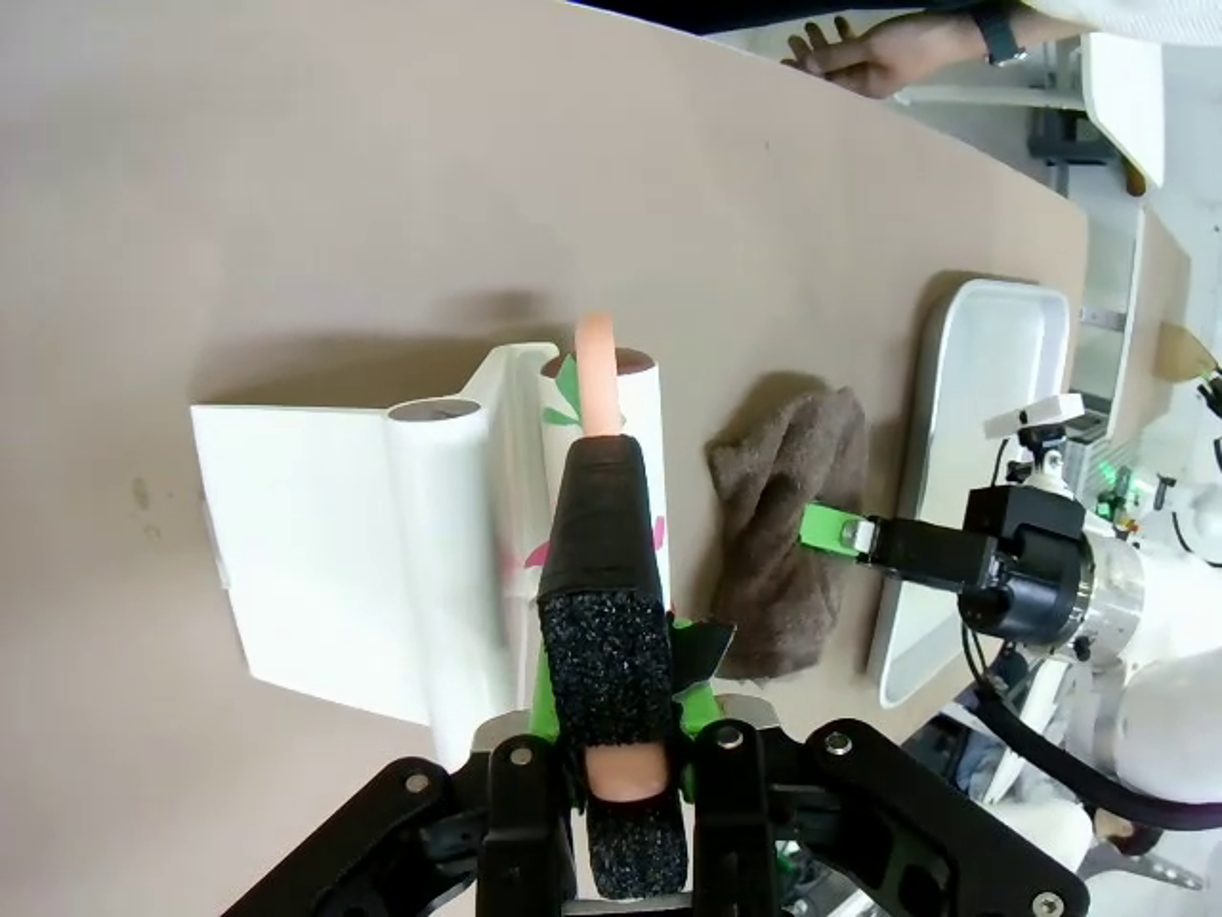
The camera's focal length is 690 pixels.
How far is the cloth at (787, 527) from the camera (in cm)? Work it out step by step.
Actual size ≈ 14.7 cm
Opposite edges: (787, 402), (787, 673)
Apparent size = 673 − 402 = 271 px
Distance from the camera = focal length × actual size / apparent size = 690 × 14.7 / 271 = 37.4 cm
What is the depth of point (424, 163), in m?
0.214
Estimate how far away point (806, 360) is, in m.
0.377
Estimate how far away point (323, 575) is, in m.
0.197
